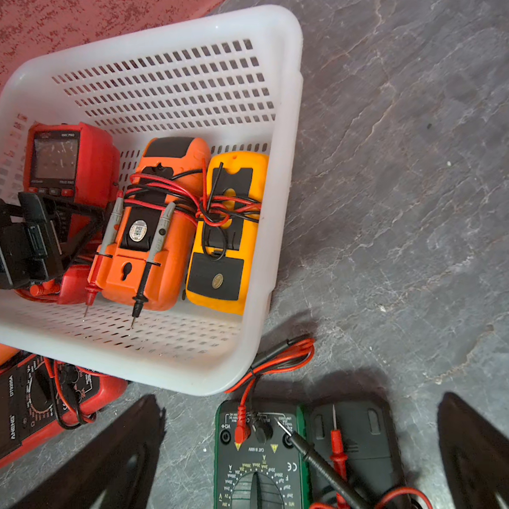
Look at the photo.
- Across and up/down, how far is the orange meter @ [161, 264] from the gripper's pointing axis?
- left: 12.1 centimetres; down: 3.7 centimetres
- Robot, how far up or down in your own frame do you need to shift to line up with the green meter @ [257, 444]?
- down: 14.9 centimetres
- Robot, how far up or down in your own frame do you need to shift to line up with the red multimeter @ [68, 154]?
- up: 4.0 centimetres
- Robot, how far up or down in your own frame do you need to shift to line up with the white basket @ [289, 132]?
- up: 6.8 centimetres
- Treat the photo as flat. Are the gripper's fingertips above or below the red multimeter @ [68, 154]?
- below
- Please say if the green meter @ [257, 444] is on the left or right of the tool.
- left
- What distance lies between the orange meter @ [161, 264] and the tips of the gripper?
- 20.3 centimetres
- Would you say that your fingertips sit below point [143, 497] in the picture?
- no
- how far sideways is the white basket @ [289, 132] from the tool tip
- left: 0.5 centimetres
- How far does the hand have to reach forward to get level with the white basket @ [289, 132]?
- 13.4 centimetres
